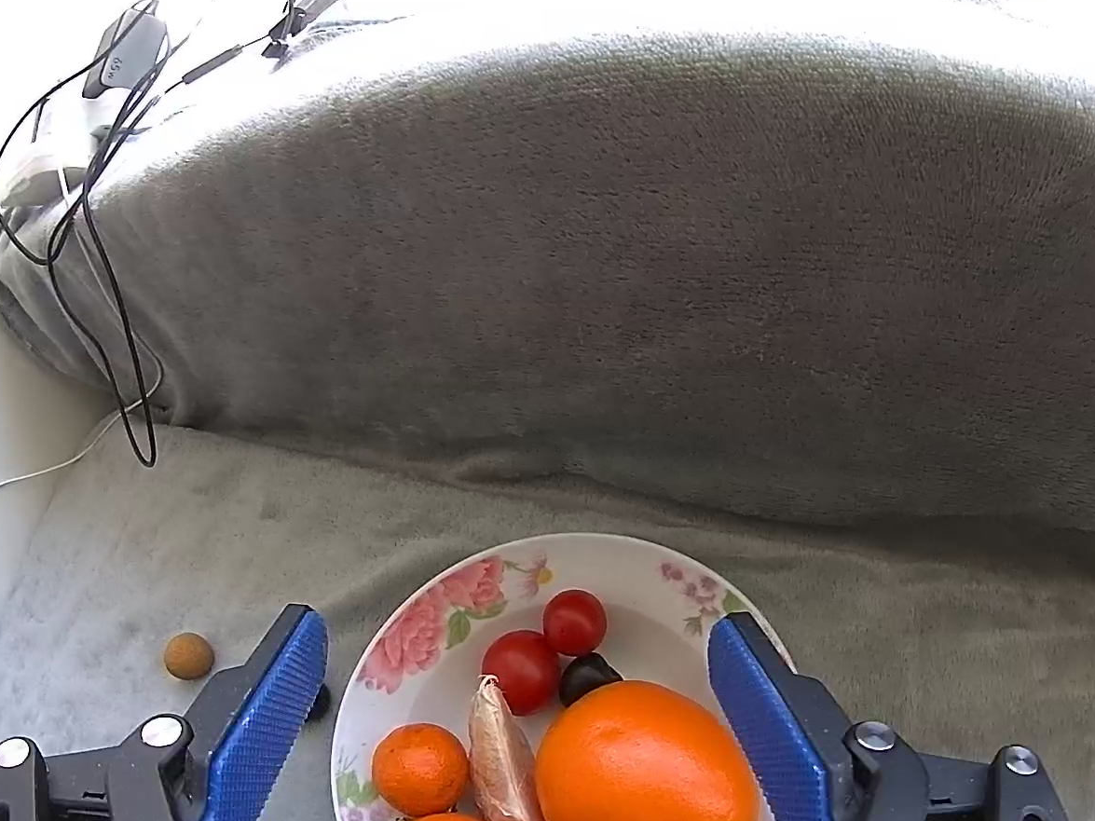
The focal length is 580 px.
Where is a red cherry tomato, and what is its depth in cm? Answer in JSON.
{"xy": [574, 622], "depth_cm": 20.4}
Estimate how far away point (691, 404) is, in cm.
20.4
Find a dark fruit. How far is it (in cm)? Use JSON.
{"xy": [584, 672], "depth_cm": 20.2}
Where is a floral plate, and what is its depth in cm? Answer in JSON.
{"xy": [418, 667], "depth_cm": 22.5}
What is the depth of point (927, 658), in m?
0.18
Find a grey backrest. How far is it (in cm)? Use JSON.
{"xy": [859, 242], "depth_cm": 12.1}
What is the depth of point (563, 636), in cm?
20.5
